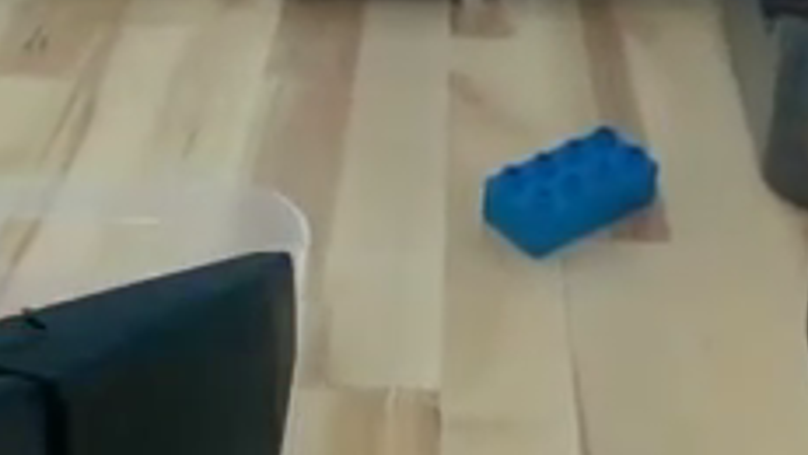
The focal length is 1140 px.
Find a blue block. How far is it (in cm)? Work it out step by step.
Pixel: (568, 190)
Edge pixels: (491, 228), (649, 153)
Size in pixels = sqrt((649 - 491)**2 + (228 - 153)**2) = 175 px
True size ~ 7.1 cm
Depth = focal length * true size / size in pixels = 1140 * 7.1 / 175 = 46.3 cm
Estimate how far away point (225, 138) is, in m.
0.49
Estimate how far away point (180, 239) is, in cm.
43.1
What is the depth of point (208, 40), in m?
0.56
